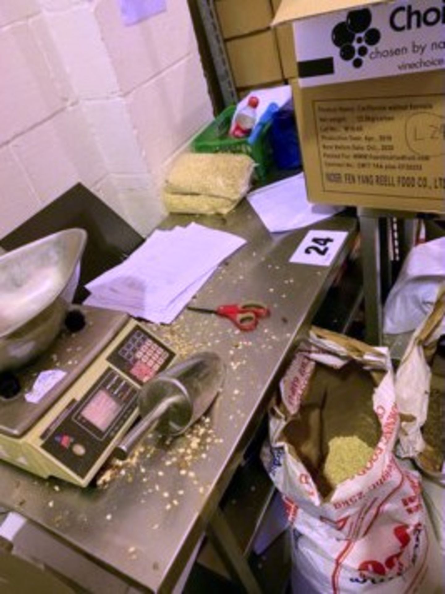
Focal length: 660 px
The range from the camera to the scissors is 1.5 m.
From the lens, the metal scoop is about 1.2 m away.
The cardboard box near (x=254, y=59) has a depth from the camera of 2.3 m.
Comparing pixel (x=188, y=447) and the blue plastic container, the more distant object is the blue plastic container.
Seen from the camera, the stack of white paper near (x=163, y=273) lies at a depth of 1.6 m.
The distance from the metal scoop near (x=175, y=398) to the cardboard box near (x=254, y=59) is 1.5 m.
Of pixel (x=201, y=459) and pixel (x=10, y=194), the camera is farther from pixel (x=10, y=194).
